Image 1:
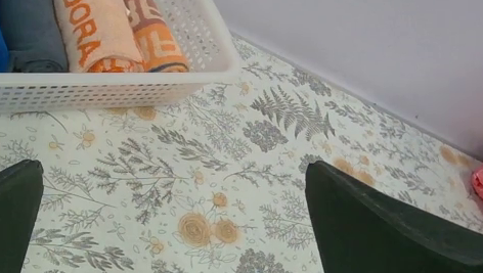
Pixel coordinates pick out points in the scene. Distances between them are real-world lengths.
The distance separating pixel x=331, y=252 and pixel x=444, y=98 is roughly 791 millimeters.
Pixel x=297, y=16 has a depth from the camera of 725 millimeters.
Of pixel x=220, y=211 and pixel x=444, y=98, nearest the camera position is pixel x=220, y=211.
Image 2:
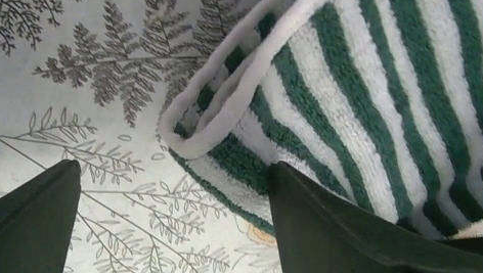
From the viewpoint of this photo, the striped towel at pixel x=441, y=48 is 166 millimeters away.
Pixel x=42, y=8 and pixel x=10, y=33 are 12 millimeters apart.
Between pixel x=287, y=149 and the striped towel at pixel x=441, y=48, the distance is 67 millimeters.
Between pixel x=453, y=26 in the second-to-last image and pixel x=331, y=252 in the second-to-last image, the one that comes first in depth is pixel x=331, y=252 in the second-to-last image.
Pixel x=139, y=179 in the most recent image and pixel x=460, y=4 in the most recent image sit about 132 millimeters from each other.
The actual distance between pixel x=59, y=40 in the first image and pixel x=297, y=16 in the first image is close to 407 millimeters.
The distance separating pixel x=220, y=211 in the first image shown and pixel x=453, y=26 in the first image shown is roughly 486 millimeters.
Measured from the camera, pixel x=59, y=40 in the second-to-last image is 450 millimeters away.
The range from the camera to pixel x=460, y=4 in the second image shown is 159 millimeters.
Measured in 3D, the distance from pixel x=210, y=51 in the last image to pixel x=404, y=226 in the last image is 124 millimeters.
